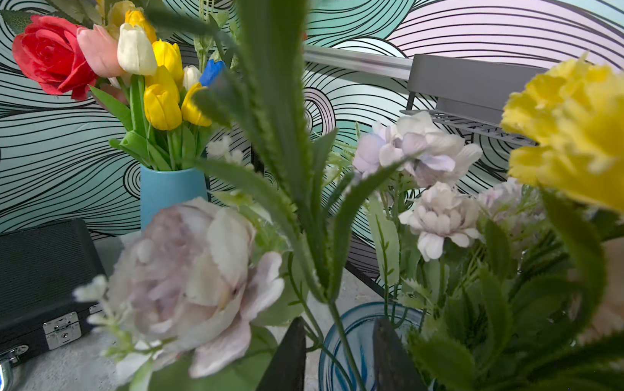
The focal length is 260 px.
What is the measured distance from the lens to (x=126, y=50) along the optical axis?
25.8 cm

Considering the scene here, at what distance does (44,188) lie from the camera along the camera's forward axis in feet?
1.65

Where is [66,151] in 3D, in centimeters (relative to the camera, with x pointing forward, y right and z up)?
(50.0, -43.7, 7.5)

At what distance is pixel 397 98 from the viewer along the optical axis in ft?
1.48

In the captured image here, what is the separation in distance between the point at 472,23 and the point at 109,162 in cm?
68.5

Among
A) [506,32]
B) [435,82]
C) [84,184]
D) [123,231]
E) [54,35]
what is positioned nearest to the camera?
[435,82]

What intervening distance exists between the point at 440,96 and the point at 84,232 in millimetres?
554

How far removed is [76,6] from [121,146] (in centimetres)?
18.1

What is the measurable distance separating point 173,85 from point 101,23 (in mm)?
149

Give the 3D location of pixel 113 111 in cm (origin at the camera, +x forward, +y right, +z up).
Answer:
(29.4, -21.2, 8.5)

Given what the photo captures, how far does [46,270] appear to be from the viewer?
0.38 meters

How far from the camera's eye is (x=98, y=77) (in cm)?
29.0

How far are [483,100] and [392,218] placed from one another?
15.9 cm

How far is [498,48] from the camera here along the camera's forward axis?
1.073 feet

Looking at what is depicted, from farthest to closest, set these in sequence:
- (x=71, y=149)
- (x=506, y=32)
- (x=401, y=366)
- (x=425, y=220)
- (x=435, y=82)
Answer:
1. (x=71, y=149)
2. (x=506, y=32)
3. (x=435, y=82)
4. (x=425, y=220)
5. (x=401, y=366)

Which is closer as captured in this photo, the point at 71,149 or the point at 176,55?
the point at 176,55

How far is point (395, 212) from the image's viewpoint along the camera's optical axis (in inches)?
6.30

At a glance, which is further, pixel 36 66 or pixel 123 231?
pixel 123 231

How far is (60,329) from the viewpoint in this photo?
1.160 ft

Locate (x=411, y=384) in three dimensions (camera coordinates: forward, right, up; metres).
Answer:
(0.064, 0.025, -0.044)

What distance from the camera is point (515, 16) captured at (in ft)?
1.01

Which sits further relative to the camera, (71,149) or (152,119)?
(71,149)

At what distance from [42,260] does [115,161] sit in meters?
0.22
